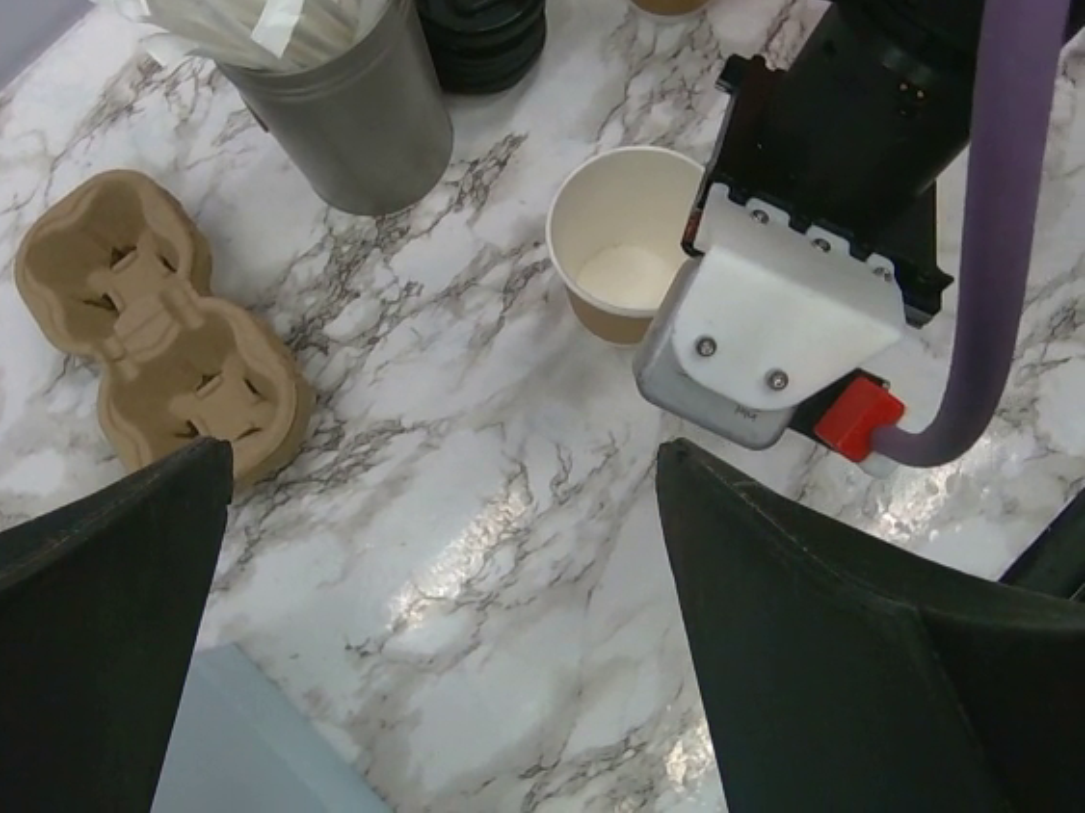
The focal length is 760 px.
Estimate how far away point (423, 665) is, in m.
0.432
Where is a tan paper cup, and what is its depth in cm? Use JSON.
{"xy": [619, 210], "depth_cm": 41.5}
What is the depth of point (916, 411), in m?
0.425
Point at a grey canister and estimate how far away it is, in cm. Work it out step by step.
Pixel: (359, 120)
Edges: (285, 149), (434, 77)
Size in the image = sqrt((434 - 285)^2 + (149 - 77)^2) = 165 px
Physical size: about 9.6 cm
Distance from the camera = focal length * physical size / size in the image = 760 * 9.6 / 165 = 44.2 cm
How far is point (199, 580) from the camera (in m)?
0.133
